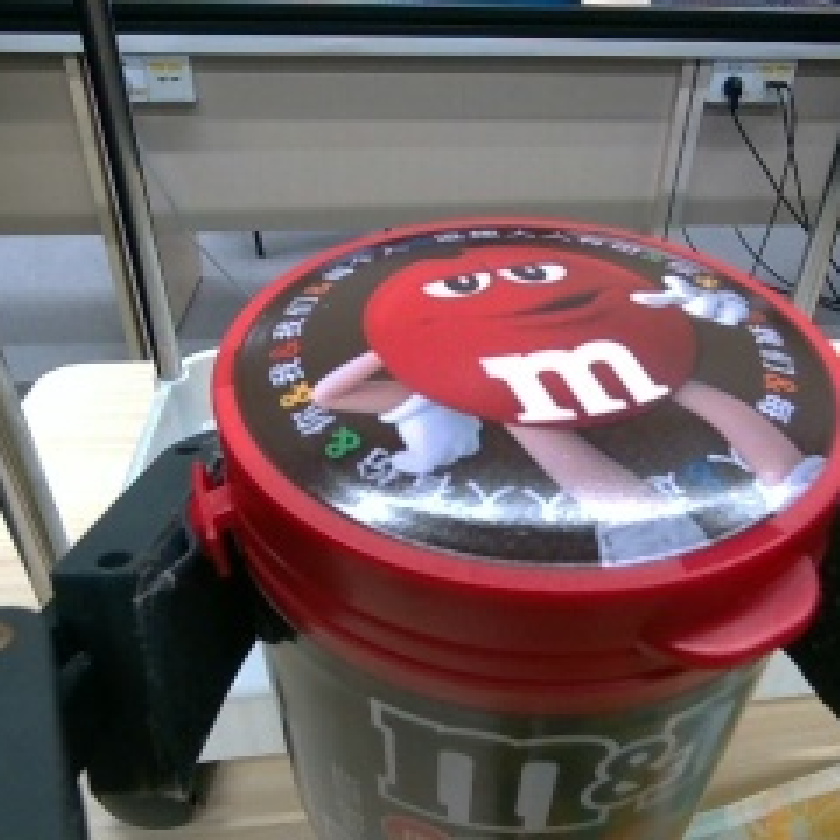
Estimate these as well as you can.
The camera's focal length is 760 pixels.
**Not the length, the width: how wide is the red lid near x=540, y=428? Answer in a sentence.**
The physical width of the red lid near x=540, y=428 comes out to 56 mm.

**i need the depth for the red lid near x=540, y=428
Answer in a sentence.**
The estimated depth of the red lid near x=540, y=428 from the camera is 68 mm.

